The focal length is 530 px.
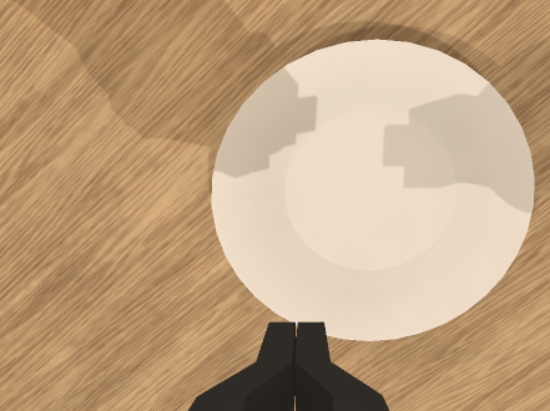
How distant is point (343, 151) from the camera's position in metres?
0.300

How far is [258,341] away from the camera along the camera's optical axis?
359 mm

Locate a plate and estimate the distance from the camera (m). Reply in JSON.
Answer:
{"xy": [373, 189], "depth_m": 0.307}

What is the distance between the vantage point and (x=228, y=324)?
35.5cm

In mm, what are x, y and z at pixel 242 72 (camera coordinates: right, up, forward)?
(-17, 73, 294)

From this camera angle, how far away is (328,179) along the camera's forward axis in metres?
0.307

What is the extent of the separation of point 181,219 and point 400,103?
0.147 metres

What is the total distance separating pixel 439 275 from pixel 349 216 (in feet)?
0.217

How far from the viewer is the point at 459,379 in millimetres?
356

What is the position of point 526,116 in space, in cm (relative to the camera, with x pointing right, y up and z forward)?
(14.2, 5.0, 28.6)

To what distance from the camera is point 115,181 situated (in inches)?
12.80

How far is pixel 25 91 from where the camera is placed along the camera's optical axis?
1.018 ft

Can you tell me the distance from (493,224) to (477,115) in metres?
0.066

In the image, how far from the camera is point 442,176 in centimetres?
30.0
